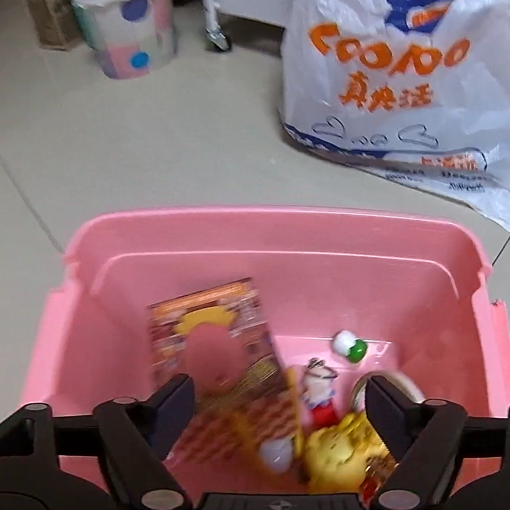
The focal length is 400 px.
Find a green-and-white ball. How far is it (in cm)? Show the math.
Position in the image: (350, 345)
Endpoints: (333, 337), (364, 356)
Apparent span = sqrt((364 - 333)^2 + (356 - 337)^2) = 36 px
True span: about 3.2 cm
Distance from the camera = focal length * true span / apparent span = 400 * 3.2 / 36 = 35.6 cm
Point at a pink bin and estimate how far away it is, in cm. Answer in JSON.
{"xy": [280, 222], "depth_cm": 25.5}
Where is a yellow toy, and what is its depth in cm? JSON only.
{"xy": [339, 450], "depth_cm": 26.5}
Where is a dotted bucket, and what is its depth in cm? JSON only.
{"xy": [131, 21], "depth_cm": 54.3}
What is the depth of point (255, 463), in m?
0.270
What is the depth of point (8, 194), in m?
0.498
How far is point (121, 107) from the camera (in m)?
0.593
